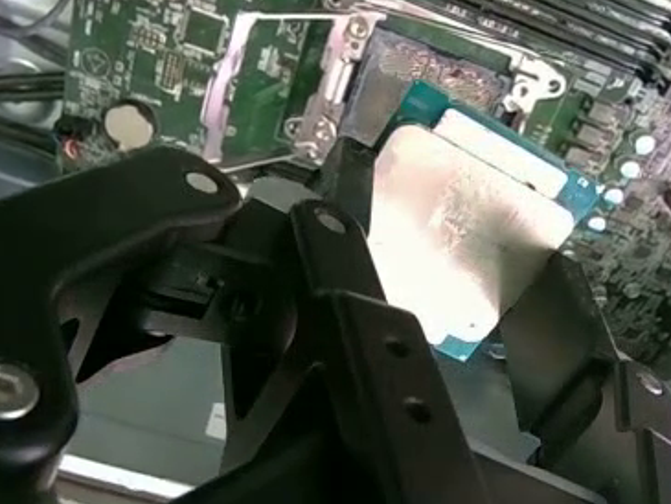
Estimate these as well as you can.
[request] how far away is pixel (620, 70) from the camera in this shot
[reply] 28.6 centimeters
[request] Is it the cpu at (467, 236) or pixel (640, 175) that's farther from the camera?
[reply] pixel (640, 175)
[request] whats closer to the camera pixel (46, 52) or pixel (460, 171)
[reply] pixel (460, 171)
